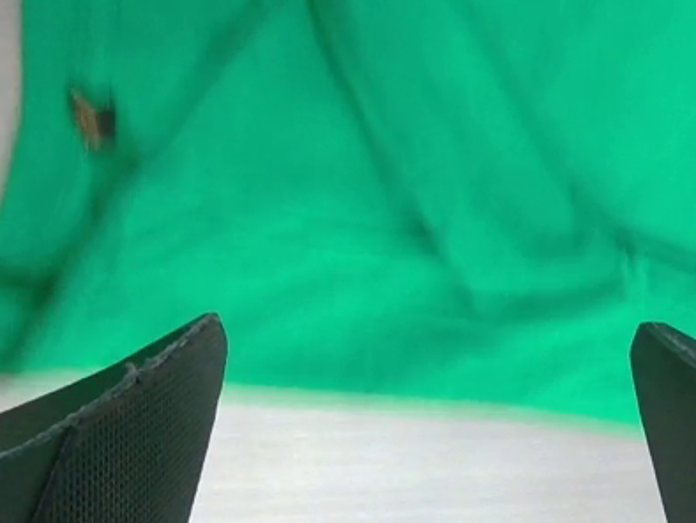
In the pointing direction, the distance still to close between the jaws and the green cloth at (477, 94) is 5.6 in.
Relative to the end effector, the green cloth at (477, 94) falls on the right.
